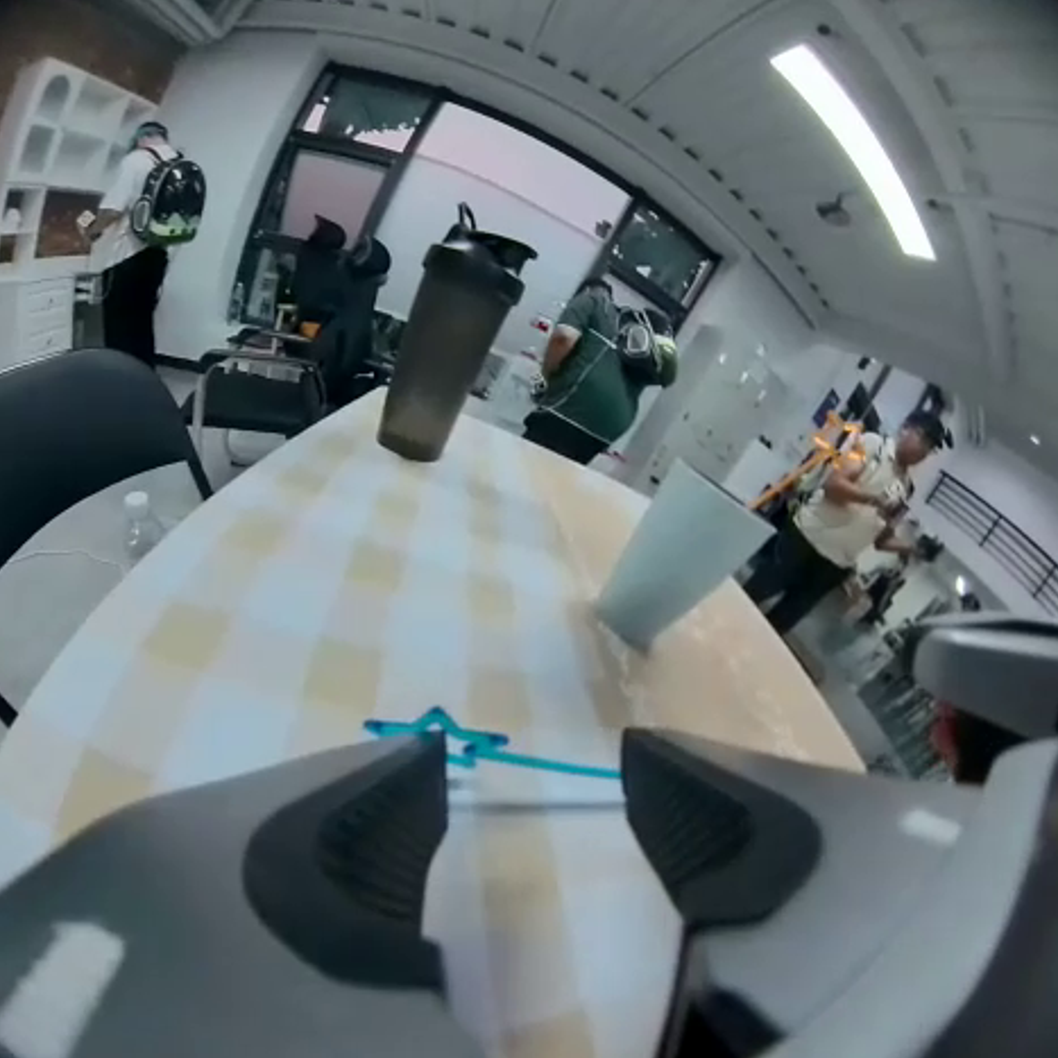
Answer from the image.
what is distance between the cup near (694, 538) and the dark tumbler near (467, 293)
roughly 10 inches
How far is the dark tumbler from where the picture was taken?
roughly 9 inches
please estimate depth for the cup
roughly 7 inches
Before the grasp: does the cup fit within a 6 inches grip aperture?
yes
